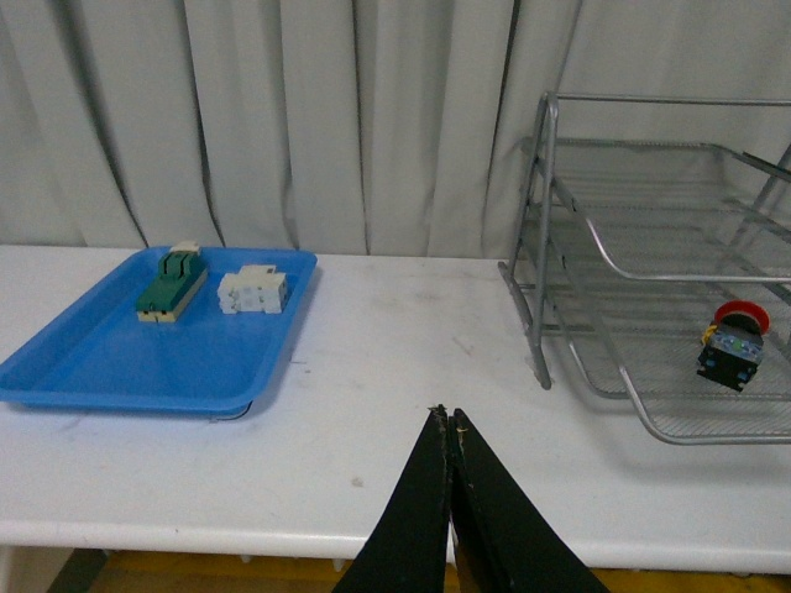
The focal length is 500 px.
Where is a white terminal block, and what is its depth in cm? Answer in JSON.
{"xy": [256, 289], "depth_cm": 60.6}
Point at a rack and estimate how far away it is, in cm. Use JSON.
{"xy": [698, 253], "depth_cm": 61.8}
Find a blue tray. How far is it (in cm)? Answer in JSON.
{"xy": [97, 358], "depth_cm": 52.9}
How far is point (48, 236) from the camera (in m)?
0.755
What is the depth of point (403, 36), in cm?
57.3
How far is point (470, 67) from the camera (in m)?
0.584
